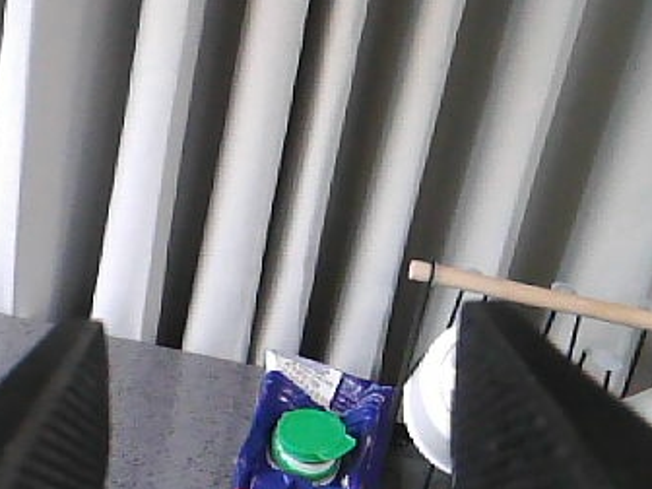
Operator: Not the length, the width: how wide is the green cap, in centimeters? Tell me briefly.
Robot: Approximately 3.1cm.
